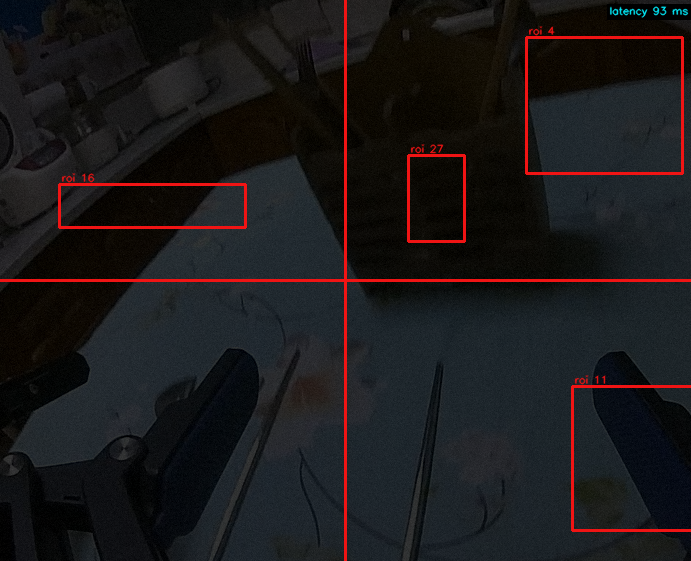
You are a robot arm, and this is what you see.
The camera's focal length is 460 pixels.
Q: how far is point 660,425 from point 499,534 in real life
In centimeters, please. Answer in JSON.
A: {"answer_cm": 13.3}
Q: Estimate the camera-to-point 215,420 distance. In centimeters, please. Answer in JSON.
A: {"answer_cm": 9.2}
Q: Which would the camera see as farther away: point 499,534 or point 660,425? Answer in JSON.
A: {"answer": "point 499,534"}
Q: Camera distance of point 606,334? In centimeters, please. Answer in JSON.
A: {"answer_cm": 22.6}
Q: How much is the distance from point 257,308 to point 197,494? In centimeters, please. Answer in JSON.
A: {"answer_cm": 32.2}
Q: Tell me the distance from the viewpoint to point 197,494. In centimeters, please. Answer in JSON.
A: {"answer_cm": 8.0}
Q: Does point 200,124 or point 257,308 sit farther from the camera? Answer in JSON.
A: {"answer": "point 200,124"}
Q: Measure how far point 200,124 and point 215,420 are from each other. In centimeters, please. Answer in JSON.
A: {"answer_cm": 163.4}
